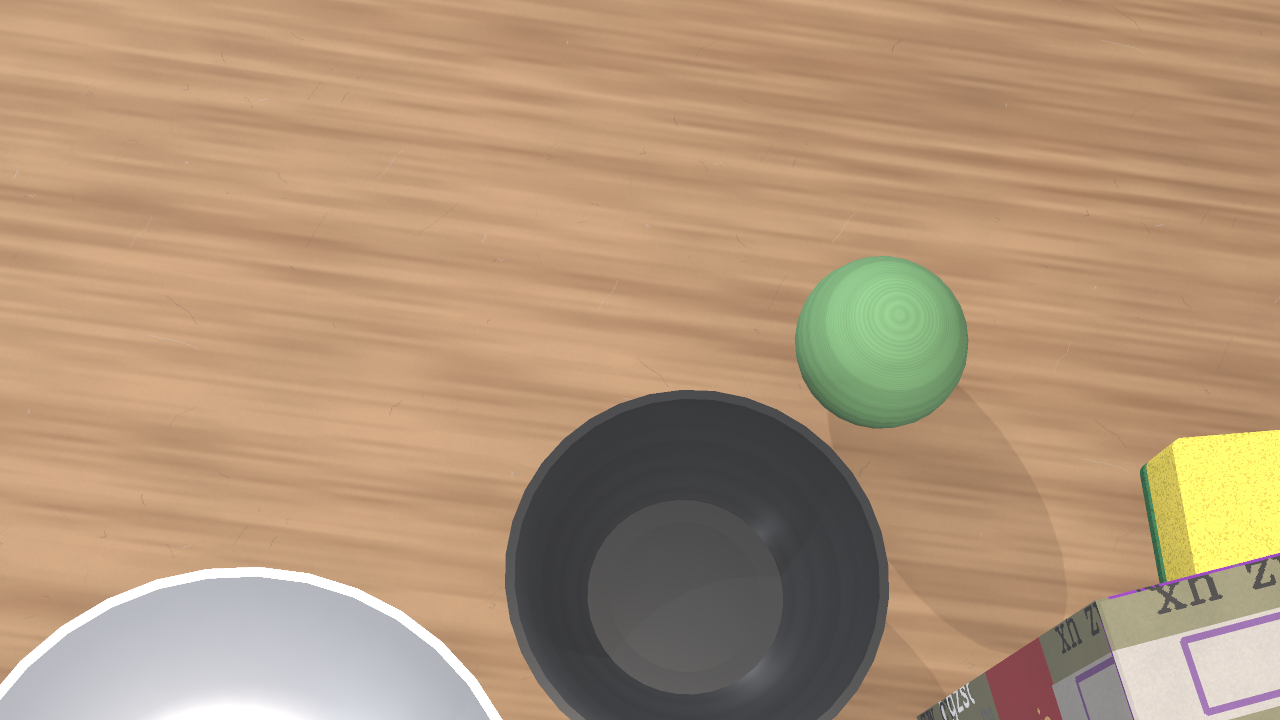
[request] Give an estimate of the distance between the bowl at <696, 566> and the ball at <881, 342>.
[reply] Around 96 millimeters
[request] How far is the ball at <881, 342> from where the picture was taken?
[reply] Around 697 millimeters
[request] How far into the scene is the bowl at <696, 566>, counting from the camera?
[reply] Around 721 millimeters
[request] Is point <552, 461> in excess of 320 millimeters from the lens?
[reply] Yes
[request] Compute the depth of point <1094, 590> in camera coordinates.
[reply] Around 737 millimeters
